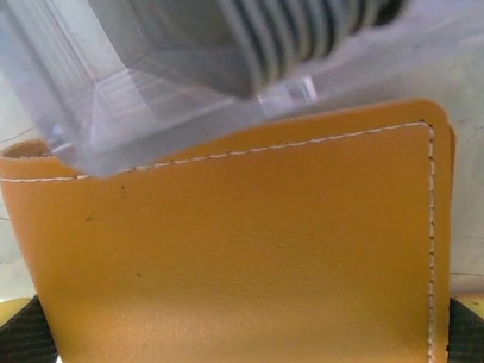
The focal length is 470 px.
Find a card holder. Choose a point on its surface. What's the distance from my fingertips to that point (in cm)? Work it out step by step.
Where the fingertips would meet: at (247, 324), depth: about 9.3 cm
Card holder: at (225, 254), depth: about 7.7 cm
Forward = object depth - fingertip depth = 7.7 - 9.3 = -1.6 cm
Right of the fingertips: about -0.4 cm
Down from the fingertips: about -1.8 cm
Total distance = sqrt(forward^2 + right^2 + down^2) = sqrt((-1.6)^2 + (-0.4)^2 + (-1.8)^2) = 2.4 cm
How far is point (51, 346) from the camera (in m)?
0.09
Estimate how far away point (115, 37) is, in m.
0.08
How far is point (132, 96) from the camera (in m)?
0.08
